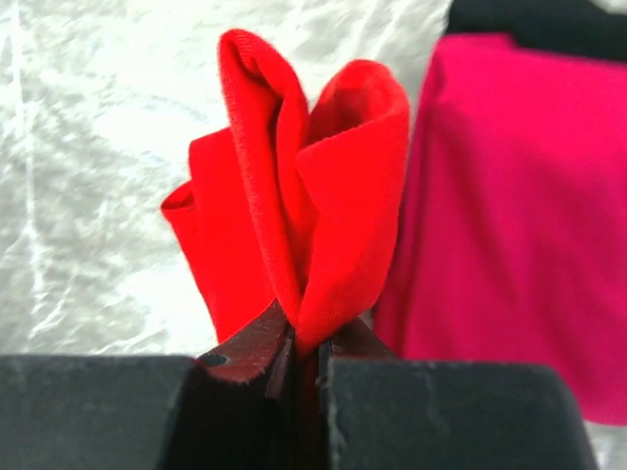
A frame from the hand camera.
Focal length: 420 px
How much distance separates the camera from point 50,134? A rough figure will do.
0.33 meters
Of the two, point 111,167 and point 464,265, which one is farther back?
point 111,167
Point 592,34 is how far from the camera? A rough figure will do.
0.23 meters
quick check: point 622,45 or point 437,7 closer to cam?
point 622,45
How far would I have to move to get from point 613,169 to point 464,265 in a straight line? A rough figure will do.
0.10 meters
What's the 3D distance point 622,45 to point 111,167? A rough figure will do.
0.35 meters
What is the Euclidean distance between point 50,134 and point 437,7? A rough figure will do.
0.30 meters
